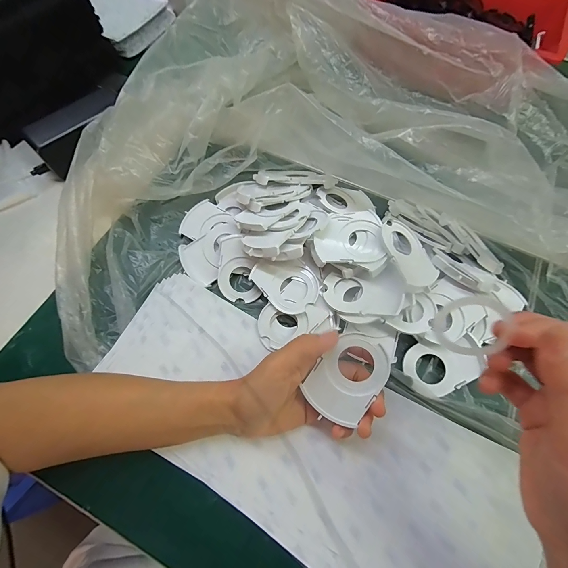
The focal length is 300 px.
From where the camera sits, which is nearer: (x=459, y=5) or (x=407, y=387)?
(x=407, y=387)

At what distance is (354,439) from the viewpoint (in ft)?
0.925

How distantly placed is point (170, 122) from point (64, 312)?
24.3 cm

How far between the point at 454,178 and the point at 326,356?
0.225 m

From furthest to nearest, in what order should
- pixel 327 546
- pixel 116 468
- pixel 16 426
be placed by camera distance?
pixel 116 468 → pixel 327 546 → pixel 16 426

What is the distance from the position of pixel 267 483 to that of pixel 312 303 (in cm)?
16.9

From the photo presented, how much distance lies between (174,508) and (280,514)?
27.0 cm

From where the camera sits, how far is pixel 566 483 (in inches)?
5.56

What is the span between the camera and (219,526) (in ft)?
1.432

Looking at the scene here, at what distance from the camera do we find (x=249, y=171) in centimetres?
38.9

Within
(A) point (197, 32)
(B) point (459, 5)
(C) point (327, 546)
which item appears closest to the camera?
(C) point (327, 546)

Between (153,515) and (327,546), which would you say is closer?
(327,546)

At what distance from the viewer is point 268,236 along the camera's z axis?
323 mm

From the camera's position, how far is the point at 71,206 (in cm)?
31.8

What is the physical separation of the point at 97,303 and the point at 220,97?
0.267 metres

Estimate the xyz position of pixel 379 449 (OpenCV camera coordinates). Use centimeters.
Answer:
(9.0, 15.5, 28.0)

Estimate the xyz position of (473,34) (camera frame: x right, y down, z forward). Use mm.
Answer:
(207, -273, 327)

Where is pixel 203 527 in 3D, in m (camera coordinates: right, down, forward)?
(-0.117, 0.353, 0.433)

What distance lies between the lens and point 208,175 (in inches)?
14.69

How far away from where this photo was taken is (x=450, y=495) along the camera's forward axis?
0.867 feet

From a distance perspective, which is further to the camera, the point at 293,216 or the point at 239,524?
the point at 239,524

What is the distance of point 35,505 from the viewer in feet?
1.852

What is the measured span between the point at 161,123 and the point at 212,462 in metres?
0.365
